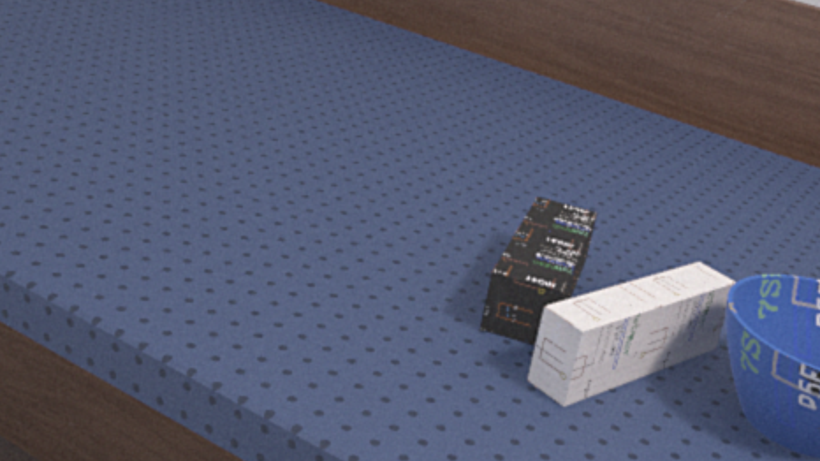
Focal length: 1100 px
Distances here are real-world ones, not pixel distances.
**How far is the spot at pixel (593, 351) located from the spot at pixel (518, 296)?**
6.0 cm

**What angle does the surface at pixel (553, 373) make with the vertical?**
0°

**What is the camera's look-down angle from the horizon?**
24°

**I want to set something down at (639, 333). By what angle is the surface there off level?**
90°

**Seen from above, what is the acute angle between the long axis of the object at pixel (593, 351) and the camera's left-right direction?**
39°

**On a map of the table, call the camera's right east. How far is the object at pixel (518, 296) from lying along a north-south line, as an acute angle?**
14°

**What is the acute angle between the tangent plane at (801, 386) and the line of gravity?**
15°

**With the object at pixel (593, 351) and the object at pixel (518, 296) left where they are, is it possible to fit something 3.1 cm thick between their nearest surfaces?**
no

